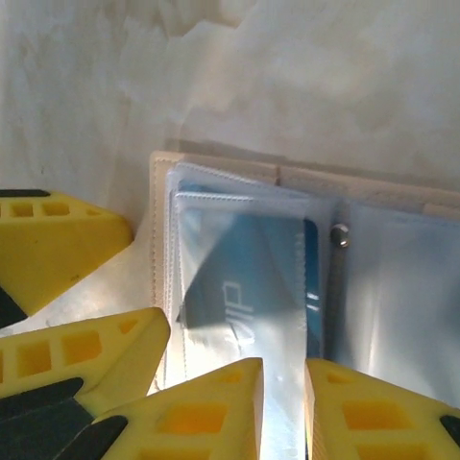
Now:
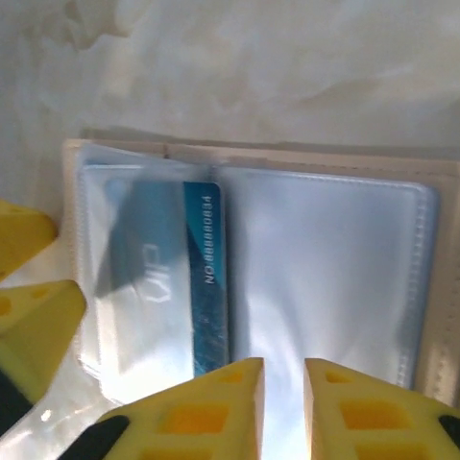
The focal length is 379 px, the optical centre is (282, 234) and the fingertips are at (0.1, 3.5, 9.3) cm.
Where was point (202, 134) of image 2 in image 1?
[327, 158]
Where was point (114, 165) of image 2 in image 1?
[216, 194]
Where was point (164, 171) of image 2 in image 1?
[275, 205]
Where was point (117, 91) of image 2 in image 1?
[216, 92]
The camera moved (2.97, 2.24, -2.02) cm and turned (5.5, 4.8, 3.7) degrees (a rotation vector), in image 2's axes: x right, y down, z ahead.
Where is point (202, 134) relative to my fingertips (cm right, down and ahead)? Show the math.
In image 1: (327, 158)
Lens distortion: small
Corrected for the turn = (327, 158) rotated by (-5.5, -4.8, -3.7) degrees = (291, 194)
Parallax in x = 291 − 202 = 89 px
Pixels from centre = 291 − 282 = 9 px
Depth = (focal length × move right − pixels from centre × move ahead) / parallax = (379 × 2.97 − 9 × (-2.02)) / 89 = (1125.63 − (-18.18)) / 89 = 1143.81 / 89 = 12.9 cm
Right of the camera = (x − centre x) × depth / focal length = (202 − 282) × 12.9 / 379 = -2.7 cm
Down from the camera = (y − centre y) × depth / focal length = (134 − 234) × 12.9 / 379 = -3.4 cm
Offset = (right, down, depth) − fingertips = (-2.7, -3.4, 12.9) − (0.1, 3.5, 9.3) = (-2.8, -6.9, 3.6) cm
Between the fingers? no
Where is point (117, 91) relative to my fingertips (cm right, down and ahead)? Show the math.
In image 1: (216, 92)
Lens distortion: small
Corrected for the turn = (216, 92) rotated by (-5.5, -4.8, -3.7) degrees = (177, 135)
Parallax in x = 177 − 117 = 60 px
Pixels from centre = 177 − 282 = -105 px
Depth = (focal length × move right − pixels from centre × move ahead) / parallax = (379 × 2.97 − (-105) × (-2.02)) / 60 = (1125.63 − 212.1) / 60 = 913.53 / 60 = 15.2 cm
Right of the camera = (x − centre x) × depth / focal length = (117 − 282) × 15.2 / 379 = -6.6 cm
Down from the camera = (y − centre y) × depth / focal length = (91 − 234) × 15.2 / 379 = -5.7 cm
Offset = (right, down, depth) − fingertips = (-6.6, -5.7, 15.2) − (0.1, 3.5, 9.3) = (-6.7, -9.2, 5.9) cm
Between the fingers? no
